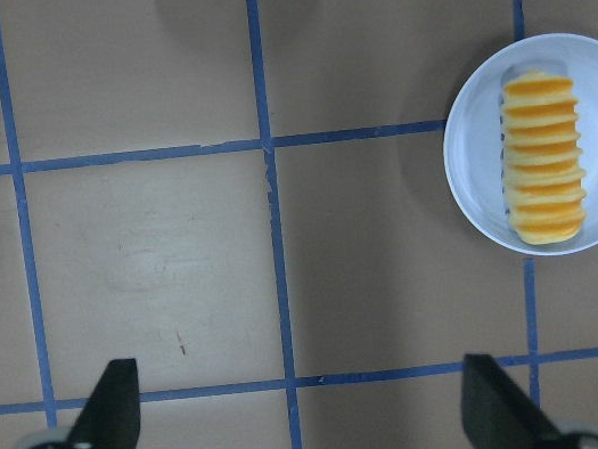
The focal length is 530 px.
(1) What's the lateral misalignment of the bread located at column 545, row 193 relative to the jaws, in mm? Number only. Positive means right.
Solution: 237
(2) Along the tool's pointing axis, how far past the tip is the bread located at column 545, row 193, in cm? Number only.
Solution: 30.4
